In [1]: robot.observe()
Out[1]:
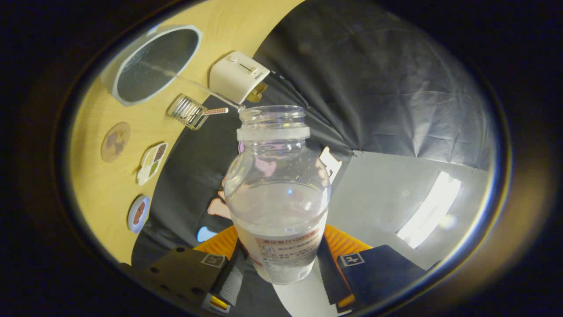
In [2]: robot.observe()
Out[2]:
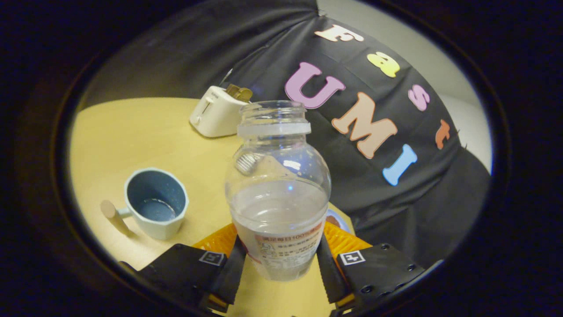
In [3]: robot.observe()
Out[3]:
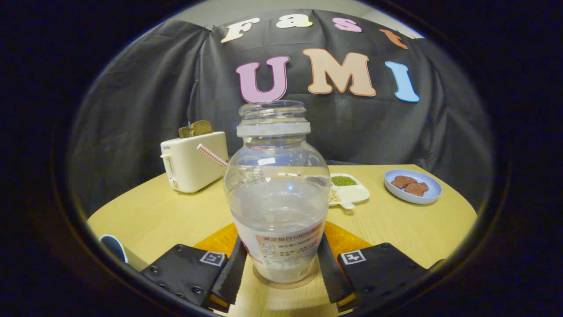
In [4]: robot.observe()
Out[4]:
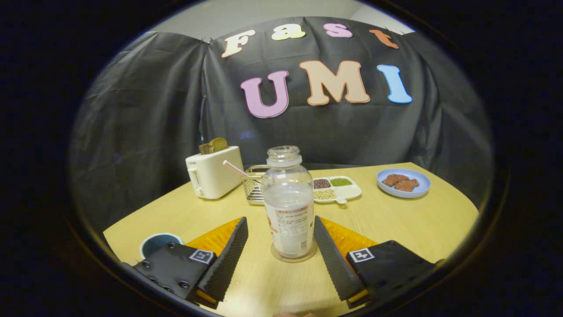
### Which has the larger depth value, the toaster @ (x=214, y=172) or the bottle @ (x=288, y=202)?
toaster

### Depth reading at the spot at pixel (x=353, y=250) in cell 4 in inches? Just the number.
2.9

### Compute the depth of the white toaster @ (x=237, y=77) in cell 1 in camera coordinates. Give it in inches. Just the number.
12.2

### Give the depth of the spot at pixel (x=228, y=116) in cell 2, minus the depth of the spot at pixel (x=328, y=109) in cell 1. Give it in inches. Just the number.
-23.7

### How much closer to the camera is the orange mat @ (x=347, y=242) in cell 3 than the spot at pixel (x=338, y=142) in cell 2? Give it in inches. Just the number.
26.1

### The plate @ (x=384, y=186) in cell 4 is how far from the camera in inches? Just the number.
12.5

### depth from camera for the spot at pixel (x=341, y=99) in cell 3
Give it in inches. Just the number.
21.8

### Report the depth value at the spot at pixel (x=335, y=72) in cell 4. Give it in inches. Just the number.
22.7

